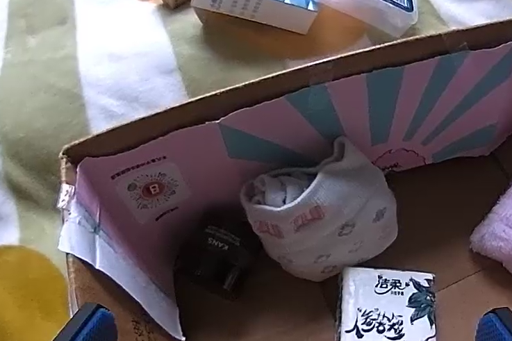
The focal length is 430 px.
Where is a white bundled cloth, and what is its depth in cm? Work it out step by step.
Position in the image: (326, 218)
Endpoints: (262, 242), (386, 182)
Size in pixels = √((386 − 262)² + (242 − 182)²) = 138 px
Actual size ≈ 6.6 cm
Distance = focal length × actual size ÷ size in pixels = 430 × 6.6 ÷ 138 = 20.6 cm
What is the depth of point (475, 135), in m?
0.233
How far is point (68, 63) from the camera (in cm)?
26.6
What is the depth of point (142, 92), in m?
0.265
